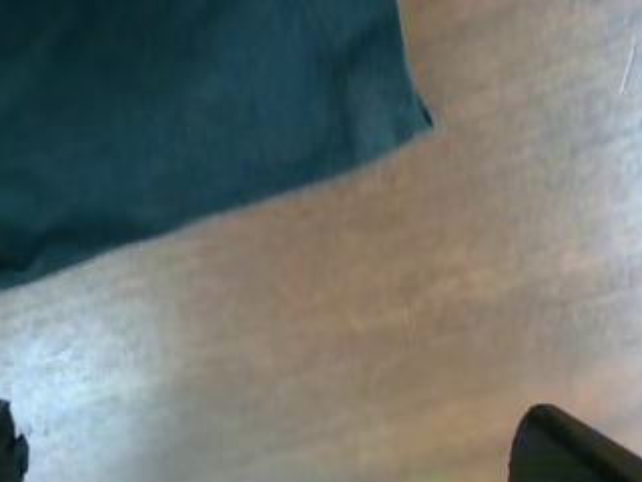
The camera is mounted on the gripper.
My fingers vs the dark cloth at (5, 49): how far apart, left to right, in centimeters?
left 7.9 cm

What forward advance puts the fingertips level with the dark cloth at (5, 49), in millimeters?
roughly 124 mm

